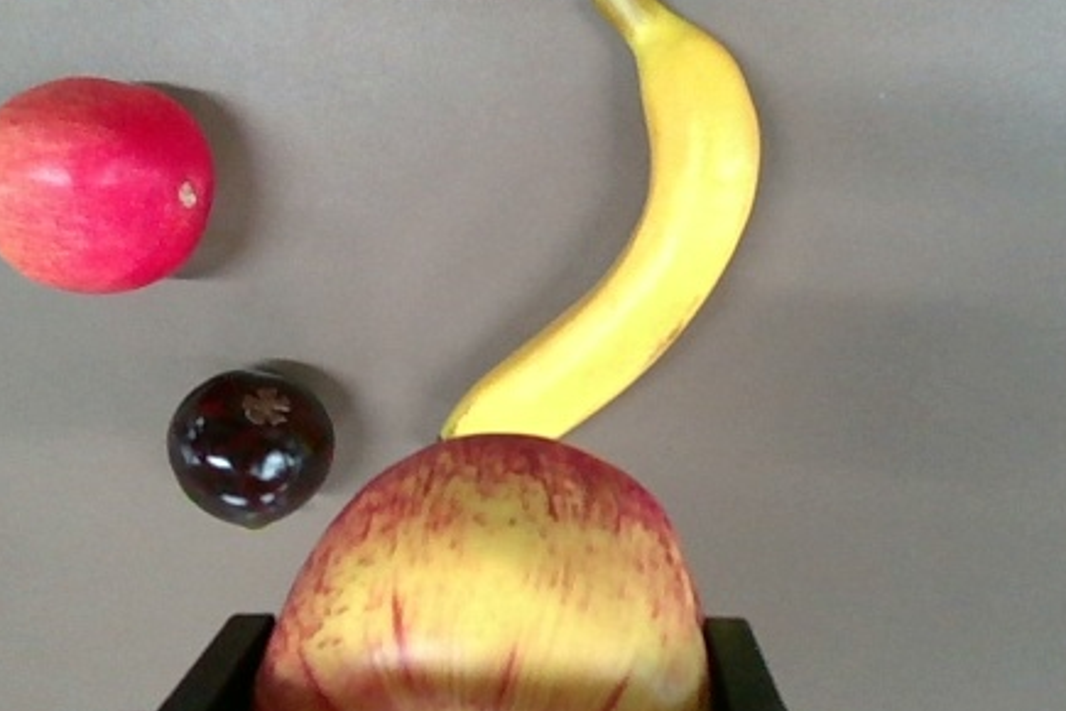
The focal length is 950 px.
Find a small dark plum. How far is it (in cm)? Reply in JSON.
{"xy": [248, 432], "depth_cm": 34.8}
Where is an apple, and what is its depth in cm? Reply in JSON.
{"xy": [481, 709], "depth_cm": 12.3}
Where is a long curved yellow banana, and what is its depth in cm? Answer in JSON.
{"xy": [613, 334], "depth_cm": 34.3}
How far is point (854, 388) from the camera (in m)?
0.382
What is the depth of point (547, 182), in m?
0.367
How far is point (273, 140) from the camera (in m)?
0.368
